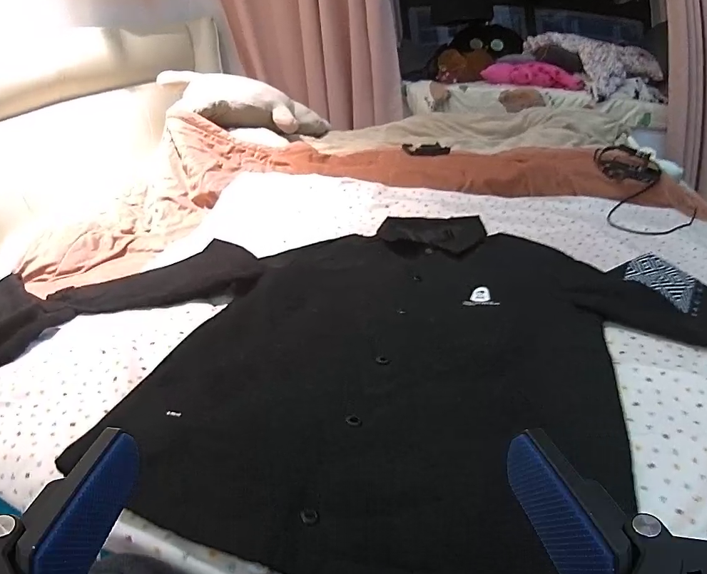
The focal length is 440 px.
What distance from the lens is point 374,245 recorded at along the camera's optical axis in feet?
1.912

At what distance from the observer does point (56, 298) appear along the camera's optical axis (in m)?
0.566

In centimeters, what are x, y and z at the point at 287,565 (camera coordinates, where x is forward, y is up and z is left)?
(22.2, -16.3, 3.6)

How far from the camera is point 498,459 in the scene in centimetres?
27.6

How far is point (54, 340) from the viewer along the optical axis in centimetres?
47.5

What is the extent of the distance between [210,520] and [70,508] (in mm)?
203

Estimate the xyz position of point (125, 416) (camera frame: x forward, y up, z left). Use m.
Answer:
(0.326, -0.108, 0.189)

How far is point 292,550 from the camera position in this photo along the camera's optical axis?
231mm

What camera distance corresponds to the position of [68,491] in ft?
0.257

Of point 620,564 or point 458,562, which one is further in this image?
point 458,562

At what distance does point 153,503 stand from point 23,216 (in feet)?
3.117

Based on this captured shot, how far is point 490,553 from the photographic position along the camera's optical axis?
0.218m

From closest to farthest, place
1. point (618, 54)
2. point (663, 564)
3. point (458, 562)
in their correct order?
1. point (663, 564)
2. point (458, 562)
3. point (618, 54)

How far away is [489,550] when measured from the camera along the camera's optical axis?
22.0 centimetres

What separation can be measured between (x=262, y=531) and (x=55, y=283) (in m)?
0.683

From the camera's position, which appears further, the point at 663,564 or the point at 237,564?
the point at 237,564

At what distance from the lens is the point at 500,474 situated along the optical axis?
0.871 ft

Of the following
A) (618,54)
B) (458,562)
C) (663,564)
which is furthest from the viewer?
(618,54)

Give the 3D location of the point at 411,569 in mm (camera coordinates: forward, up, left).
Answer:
(216, -161, -35)

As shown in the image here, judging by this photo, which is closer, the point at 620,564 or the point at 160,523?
the point at 620,564

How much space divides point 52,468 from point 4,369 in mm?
214

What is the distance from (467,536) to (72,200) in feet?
3.887
